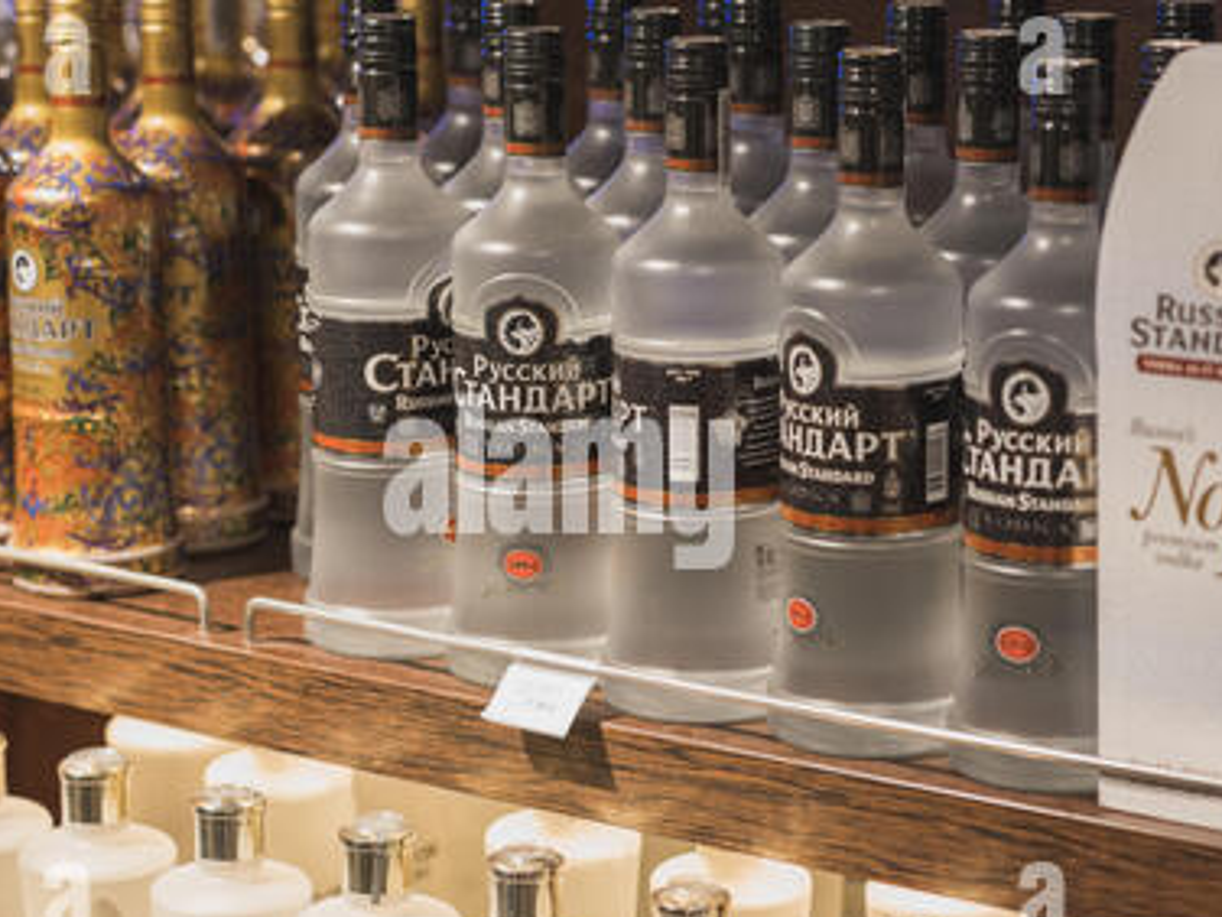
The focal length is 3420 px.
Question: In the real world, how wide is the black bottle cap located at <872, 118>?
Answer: ~0.03 metres

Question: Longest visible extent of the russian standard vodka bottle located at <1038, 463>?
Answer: ~0.31 metres

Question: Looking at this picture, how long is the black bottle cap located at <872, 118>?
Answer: ~0.06 metres

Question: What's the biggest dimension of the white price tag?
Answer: ~0.05 metres

